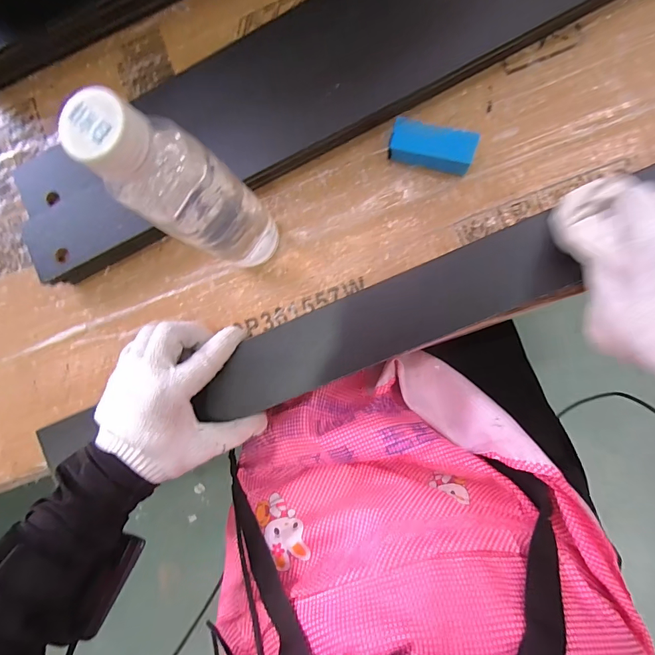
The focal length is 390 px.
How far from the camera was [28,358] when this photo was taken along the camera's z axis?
1.210 feet

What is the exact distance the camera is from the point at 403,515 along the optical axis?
1.047ft

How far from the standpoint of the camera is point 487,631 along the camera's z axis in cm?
25.6

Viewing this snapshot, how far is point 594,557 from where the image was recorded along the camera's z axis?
307mm

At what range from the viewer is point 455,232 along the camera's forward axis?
1.051 ft

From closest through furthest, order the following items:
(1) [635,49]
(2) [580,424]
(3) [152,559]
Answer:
1. (1) [635,49]
2. (2) [580,424]
3. (3) [152,559]

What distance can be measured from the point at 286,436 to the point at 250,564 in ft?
0.390

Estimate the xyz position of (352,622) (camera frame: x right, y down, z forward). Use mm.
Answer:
(18, 209, 272)

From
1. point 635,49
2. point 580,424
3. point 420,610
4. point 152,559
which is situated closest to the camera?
point 420,610

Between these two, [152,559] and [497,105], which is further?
[152,559]

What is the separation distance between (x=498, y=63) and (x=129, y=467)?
435mm

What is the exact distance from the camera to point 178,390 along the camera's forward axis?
297 mm

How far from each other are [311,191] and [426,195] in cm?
9.8

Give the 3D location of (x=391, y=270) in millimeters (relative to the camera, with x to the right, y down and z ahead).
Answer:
(55, -48, 328)

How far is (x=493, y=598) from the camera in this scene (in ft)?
0.881

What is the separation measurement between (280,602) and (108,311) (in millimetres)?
294

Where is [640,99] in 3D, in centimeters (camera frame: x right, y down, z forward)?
(24.6, -18.0, 30.3)

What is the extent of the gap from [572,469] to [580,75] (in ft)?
1.187

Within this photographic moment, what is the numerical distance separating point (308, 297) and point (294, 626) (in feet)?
0.834

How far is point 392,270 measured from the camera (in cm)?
32.8

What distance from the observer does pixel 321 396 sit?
37.6 cm

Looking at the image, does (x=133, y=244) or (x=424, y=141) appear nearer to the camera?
(x=424, y=141)

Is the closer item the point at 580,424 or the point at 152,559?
the point at 580,424
